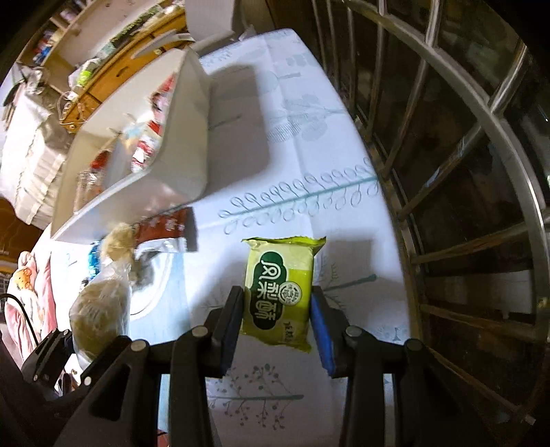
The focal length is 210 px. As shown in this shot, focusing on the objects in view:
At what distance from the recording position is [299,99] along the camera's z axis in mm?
215

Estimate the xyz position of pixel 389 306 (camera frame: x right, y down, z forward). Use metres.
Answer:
(0.096, 0.058, 0.153)

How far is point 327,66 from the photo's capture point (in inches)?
21.47

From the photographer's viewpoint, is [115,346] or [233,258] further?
[233,258]

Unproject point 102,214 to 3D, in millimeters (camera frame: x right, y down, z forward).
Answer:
(-199, -26, 180)

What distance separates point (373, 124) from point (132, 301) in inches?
24.34

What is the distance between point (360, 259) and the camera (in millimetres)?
167

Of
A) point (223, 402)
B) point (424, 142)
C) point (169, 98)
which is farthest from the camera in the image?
point (424, 142)

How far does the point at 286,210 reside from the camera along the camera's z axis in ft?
0.63

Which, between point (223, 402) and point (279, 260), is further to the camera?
point (223, 402)

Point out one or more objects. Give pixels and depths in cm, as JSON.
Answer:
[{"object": "patterned tablecloth", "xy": [292, 144], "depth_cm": 20.4}, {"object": "green pineapple cake packet", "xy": [278, 292], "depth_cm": 11.3}]

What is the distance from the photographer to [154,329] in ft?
0.68

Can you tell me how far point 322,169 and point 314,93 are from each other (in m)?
0.11

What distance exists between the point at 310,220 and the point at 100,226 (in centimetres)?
26.8

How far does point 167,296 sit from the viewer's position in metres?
0.21

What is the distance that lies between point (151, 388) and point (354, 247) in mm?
169

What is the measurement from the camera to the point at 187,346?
0.07 meters

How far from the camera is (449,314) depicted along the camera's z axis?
275 millimetres
